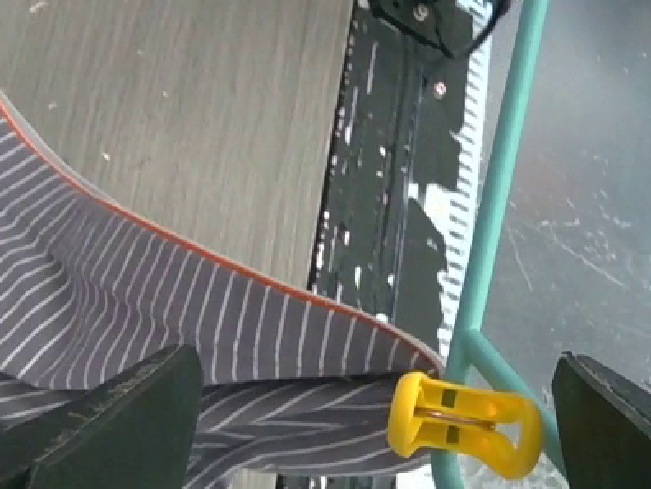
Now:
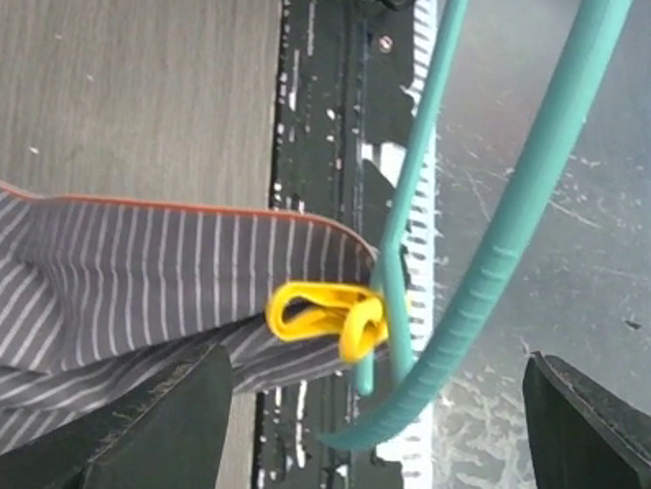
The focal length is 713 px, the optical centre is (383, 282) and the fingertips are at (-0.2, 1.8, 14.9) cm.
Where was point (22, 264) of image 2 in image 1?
[50, 261]
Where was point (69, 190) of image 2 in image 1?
[134, 196]
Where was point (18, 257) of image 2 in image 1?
[51, 253]
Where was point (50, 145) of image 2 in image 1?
[121, 153]
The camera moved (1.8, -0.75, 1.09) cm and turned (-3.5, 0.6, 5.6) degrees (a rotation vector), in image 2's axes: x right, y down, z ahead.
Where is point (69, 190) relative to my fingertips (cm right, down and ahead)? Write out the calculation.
Same point in image 1: (134, 196)
Lens distortion: small
Corrected for the turn = (134, 196) rotated by (3.5, -0.6, -5.6) degrees = (114, 177)
Disparity in x = 114 − 69 = 45 px
Pixels from centre = 114 − 383 = -269 px
Depth = (focal length × move right − pixels from centre × move ahead) ÷ disparity = (713 × 1.8 − (-269) × 1.09) ÷ 45 = (1283.4 − (-293.21)) ÷ 45 = 1576.61 ÷ 45 = 35.0 cm
Right of the camera ≈ -15.5 cm
Down from the camera ≈ -4.6 cm
From the fingertips = (right, down, depth) − fingertips = (-15.5, -4.6, 35.0) − (-0.2, 1.8, 14.9) = (-15.3, -6.4, 20.1) cm
If I closed now, would that point be between the fingertips? no
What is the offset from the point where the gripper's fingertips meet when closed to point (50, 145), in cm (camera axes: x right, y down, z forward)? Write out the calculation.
Same point in image 1: (121, 153)
Lens distortion: small
Corrected for the turn = (121, 153) rotated by (3.5, -0.6, -5.6) degrees = (96, 134)
Disparity in x = 96 − 50 = 46 px
Pixels from centre = 96 − 383 = -287 px
Depth = (focal length × move right − pixels from centre × move ahead) ÷ disparity = (713 × 1.8 − (-287) × 1.09) ÷ 46 = (1283.4 − (-312.83)) ÷ 46 = 1596.23 ÷ 46 = 34.7 cm
Right of the camera ≈ -16.3 cm
Down from the camera ≈ -6.7 cm
From the fingertips = (right, down, depth) − fingertips = (-16.3, -6.7, 34.7) − (-0.2, 1.8, 14.9) = (-16.1, -8.5, 19.8) cm
If I closed now, would that point be between the fingertips? no
